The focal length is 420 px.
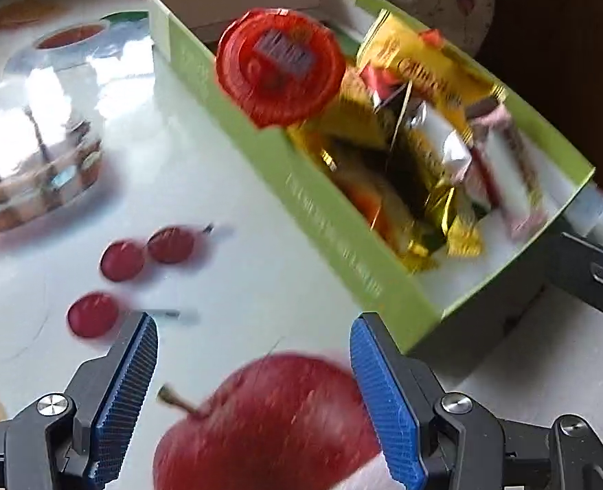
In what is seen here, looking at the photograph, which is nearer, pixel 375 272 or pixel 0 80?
pixel 375 272

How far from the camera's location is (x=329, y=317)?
0.16 meters

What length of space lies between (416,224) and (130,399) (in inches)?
5.04

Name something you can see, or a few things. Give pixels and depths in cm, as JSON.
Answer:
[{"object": "green box", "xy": [322, 208], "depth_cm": 15.7}, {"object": "round red-lidded tub", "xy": [279, 72], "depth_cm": 14.8}]

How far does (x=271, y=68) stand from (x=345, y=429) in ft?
0.43

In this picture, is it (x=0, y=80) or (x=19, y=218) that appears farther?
(x=0, y=80)

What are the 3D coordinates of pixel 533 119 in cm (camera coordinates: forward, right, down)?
(20.9, 13.6, -6.8)

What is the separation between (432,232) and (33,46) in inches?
11.22

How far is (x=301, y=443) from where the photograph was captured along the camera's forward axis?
0.13 meters

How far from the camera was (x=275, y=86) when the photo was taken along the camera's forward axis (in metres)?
0.15

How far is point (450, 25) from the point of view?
0.57 metres

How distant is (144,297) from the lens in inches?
5.88

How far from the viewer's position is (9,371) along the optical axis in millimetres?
121

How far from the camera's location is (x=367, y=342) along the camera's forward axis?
10.8 centimetres

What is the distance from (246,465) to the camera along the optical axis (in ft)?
0.41

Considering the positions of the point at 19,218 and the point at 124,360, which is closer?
the point at 124,360

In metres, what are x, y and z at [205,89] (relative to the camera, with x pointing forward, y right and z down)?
(0.202, -0.048, -0.080)

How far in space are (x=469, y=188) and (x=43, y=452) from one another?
186mm
